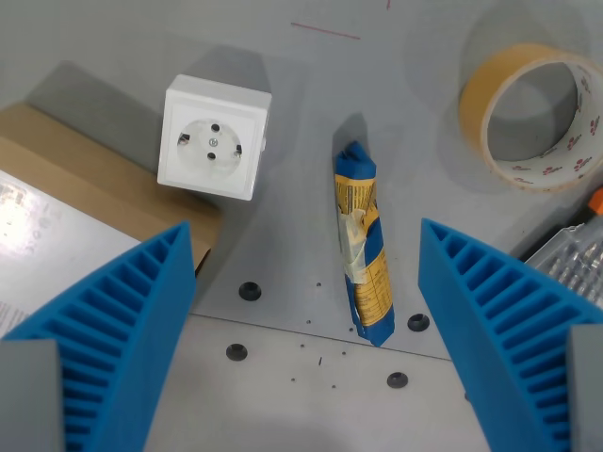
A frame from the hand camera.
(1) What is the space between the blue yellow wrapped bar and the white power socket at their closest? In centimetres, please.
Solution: 5.2
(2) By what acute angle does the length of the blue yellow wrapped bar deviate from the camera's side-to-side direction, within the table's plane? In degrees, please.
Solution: 79
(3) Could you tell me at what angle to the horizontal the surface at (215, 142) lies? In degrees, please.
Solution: 7
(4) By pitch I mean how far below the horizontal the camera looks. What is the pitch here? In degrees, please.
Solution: 65
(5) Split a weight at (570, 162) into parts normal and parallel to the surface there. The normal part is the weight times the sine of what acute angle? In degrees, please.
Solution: 6
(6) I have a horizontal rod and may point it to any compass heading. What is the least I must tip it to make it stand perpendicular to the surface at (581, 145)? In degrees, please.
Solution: 7
